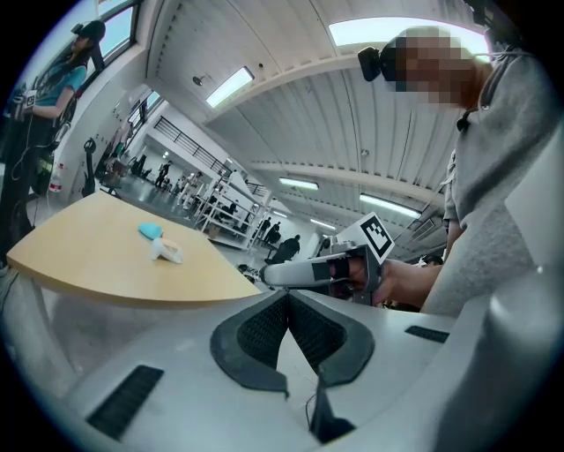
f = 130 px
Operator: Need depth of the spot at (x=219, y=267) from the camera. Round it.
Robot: Maybe 0.8 meters.
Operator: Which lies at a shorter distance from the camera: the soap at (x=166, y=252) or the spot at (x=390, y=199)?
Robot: That would be the soap at (x=166, y=252).
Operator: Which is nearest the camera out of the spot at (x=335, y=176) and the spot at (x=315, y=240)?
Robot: It's the spot at (x=335, y=176).
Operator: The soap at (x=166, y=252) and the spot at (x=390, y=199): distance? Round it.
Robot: I'd say 3.5 meters.
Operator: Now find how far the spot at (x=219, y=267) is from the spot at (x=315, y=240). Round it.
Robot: Around 4.8 meters.
